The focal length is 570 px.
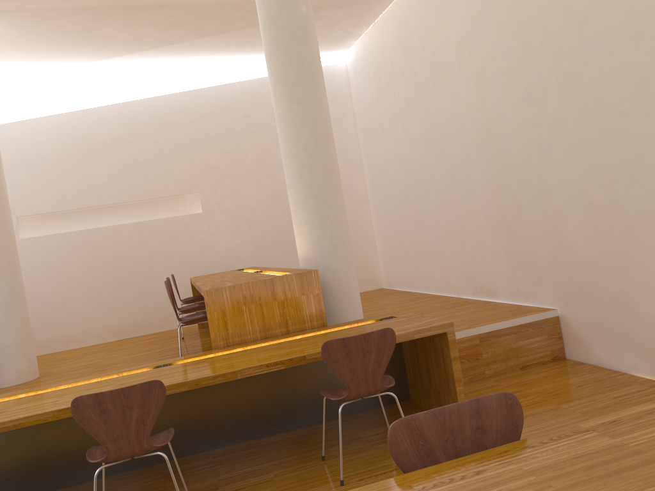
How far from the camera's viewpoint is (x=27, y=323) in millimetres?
5047

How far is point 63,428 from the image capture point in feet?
10.8

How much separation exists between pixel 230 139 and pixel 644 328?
5.31 meters

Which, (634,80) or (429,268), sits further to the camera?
(429,268)

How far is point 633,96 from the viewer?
10.7ft

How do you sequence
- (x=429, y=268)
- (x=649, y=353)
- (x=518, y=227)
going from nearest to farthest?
(x=649, y=353), (x=518, y=227), (x=429, y=268)

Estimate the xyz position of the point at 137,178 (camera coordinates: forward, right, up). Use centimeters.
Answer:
(698, -234, 82)

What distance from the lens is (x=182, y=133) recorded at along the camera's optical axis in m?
7.14

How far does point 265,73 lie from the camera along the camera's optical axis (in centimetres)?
756

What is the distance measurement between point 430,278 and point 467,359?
7.61ft

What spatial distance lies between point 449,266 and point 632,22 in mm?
3043

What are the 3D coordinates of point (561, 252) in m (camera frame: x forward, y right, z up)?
(4.11, 1.69, -0.05)

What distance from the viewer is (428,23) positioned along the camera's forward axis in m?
5.40

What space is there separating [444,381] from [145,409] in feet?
5.55

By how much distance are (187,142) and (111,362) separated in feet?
10.0

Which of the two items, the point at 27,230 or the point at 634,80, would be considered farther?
the point at 27,230

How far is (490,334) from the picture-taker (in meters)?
4.08

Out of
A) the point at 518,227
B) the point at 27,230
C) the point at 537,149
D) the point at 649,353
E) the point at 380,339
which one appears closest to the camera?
the point at 380,339

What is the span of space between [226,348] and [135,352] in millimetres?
2431

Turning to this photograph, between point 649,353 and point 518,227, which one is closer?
point 649,353

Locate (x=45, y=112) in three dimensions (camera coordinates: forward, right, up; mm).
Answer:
(6842, -3398, 1601)

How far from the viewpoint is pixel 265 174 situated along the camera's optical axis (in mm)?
7395

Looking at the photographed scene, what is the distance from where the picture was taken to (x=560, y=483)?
1170 millimetres
